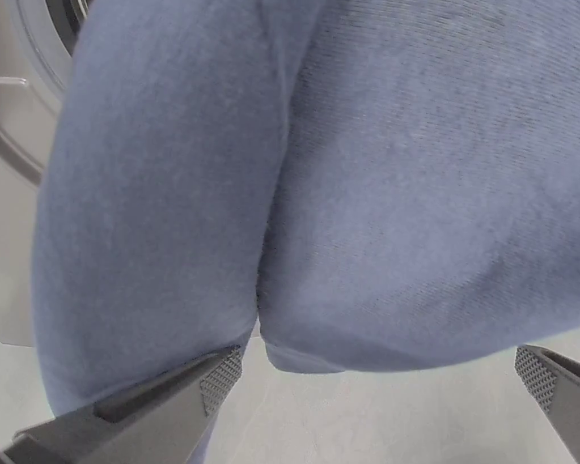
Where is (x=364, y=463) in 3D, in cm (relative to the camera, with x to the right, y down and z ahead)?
(8.1, 32.2, 34.1)

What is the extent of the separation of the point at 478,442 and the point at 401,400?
0.162 metres

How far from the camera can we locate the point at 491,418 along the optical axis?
1.324 ft

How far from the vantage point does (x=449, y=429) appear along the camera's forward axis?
0.385 m

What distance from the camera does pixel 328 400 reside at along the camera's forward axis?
0.400 metres

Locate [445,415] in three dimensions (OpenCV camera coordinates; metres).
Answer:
(0.236, 0.316, 0.402)

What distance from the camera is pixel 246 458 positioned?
32.8 cm

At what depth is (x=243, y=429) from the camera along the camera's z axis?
1.159ft

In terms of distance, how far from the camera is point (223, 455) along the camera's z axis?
32.5 centimetres

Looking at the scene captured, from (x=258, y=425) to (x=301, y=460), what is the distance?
71mm

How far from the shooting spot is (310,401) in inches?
15.55

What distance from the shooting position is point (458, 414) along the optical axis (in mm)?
405

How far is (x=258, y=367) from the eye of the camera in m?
0.420

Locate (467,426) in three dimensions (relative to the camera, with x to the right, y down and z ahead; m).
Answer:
(0.275, 0.344, 0.390)
